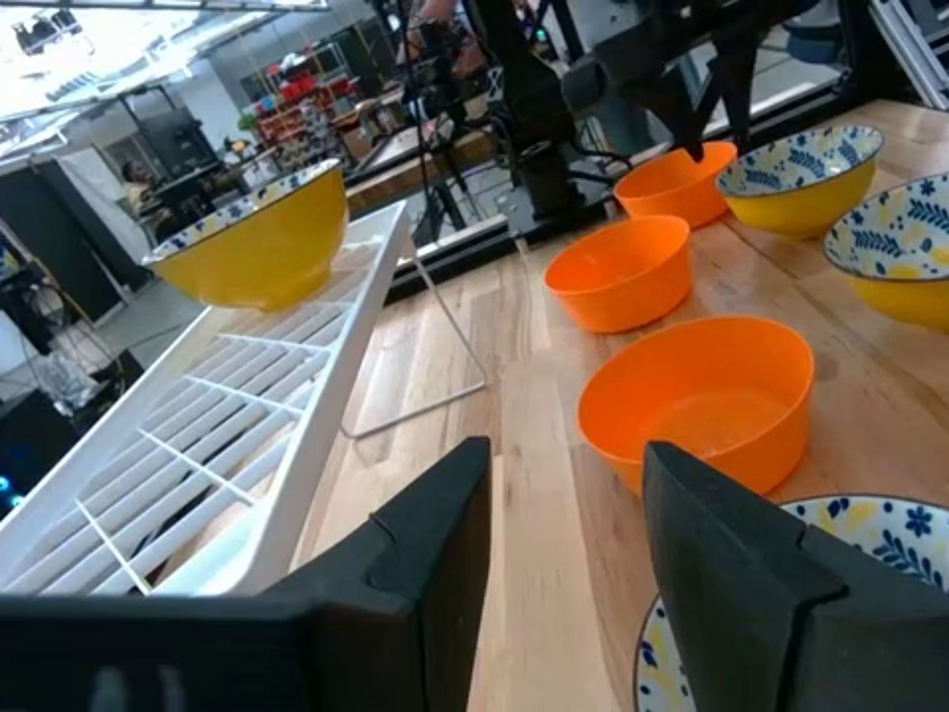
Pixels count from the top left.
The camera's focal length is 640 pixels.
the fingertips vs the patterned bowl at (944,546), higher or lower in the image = higher
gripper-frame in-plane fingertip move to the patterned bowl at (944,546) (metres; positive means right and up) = 0.125, -0.069
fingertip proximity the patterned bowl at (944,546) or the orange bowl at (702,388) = patterned bowl
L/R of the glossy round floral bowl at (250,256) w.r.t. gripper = left
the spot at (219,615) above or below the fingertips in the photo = below
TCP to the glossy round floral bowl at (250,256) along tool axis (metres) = 0.212
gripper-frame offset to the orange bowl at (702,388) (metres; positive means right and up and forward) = 0.098, -0.091, 0.259
